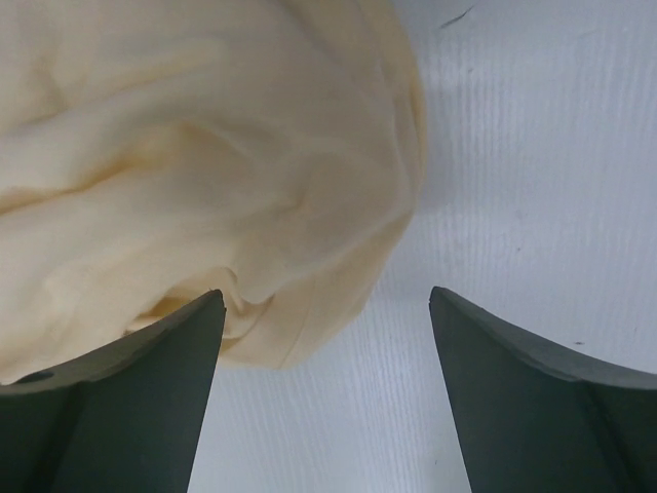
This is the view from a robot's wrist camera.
Q: What is the distance between the camera and the spot at [392, 108]?
A: 16.6 centimetres
Q: How far is the cream cloth at [205, 154] from me, looking through this camera?
A: 17.2 centimetres
Q: Please give distance of the cream cloth at [205, 154] from the spot at [136, 186].
A: 3.5 centimetres
